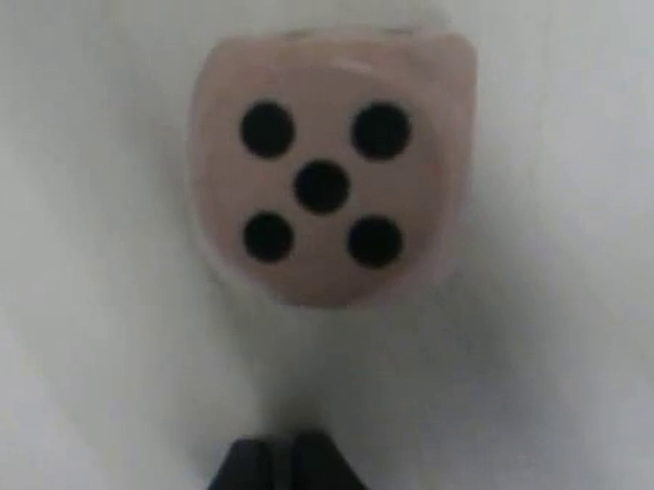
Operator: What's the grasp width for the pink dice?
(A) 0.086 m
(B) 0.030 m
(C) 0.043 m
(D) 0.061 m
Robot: B
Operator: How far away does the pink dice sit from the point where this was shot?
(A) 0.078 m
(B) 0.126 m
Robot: A
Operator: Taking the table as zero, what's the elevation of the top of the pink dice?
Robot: 0.029 m
